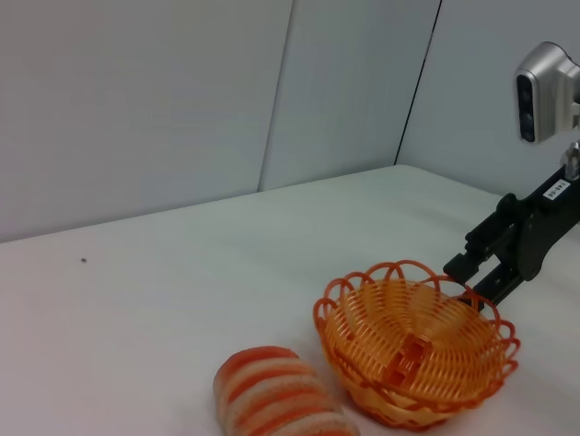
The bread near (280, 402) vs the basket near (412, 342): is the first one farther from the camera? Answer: No
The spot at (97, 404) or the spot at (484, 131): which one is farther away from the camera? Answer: The spot at (484, 131)
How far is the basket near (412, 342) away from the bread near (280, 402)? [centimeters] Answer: 16 cm
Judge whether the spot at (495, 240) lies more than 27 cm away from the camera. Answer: Yes
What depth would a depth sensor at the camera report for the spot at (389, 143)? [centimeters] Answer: 93 cm
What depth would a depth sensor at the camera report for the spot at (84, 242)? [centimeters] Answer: 47 cm
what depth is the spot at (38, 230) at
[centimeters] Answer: 46 cm
